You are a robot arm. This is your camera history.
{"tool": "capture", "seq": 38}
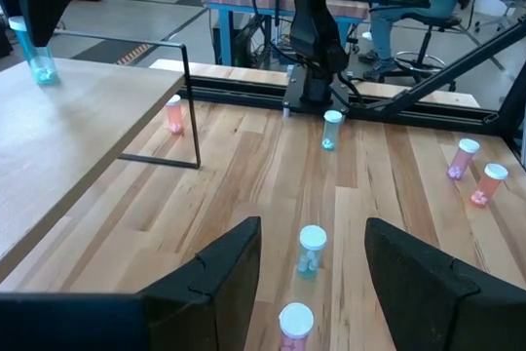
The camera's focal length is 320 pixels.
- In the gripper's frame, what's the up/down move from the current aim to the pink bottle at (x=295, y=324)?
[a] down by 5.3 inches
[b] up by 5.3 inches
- a
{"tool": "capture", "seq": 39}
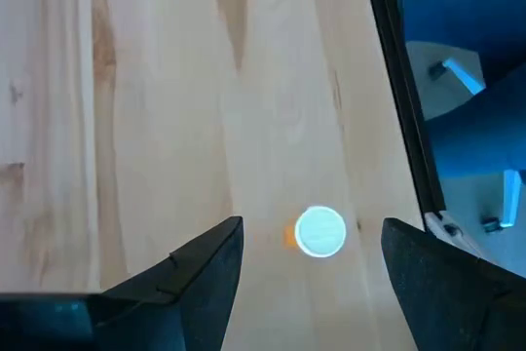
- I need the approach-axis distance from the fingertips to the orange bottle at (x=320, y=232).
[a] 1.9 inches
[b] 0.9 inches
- a
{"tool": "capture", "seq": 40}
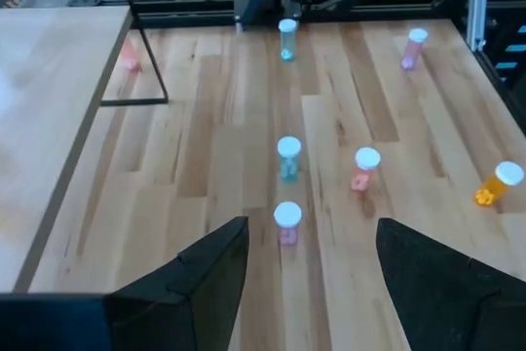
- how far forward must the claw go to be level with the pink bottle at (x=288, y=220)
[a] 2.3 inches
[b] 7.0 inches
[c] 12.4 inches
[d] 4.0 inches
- b
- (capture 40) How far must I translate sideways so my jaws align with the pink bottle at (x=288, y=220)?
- Left by 0.5 inches
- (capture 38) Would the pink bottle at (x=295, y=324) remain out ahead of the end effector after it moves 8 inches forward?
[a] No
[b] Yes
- a
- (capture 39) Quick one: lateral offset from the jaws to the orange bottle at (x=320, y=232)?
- Right by 0.2 inches
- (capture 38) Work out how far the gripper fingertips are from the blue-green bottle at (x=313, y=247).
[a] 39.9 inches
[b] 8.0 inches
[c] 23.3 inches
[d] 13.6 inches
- b
